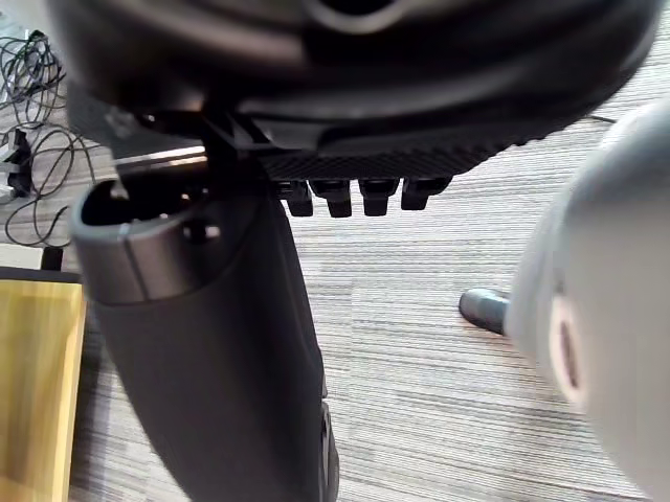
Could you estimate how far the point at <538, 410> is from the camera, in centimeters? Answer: About 48.9 centimeters.
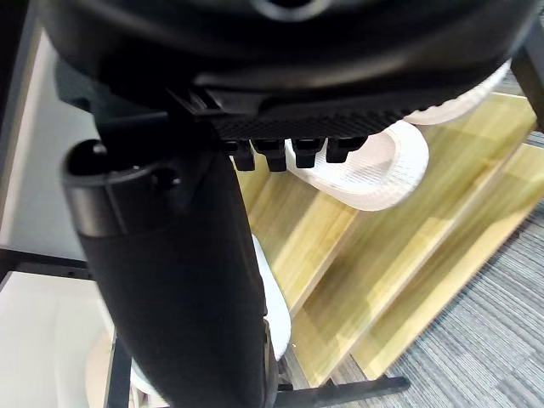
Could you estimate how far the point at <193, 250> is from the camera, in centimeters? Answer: About 5.4 centimeters.
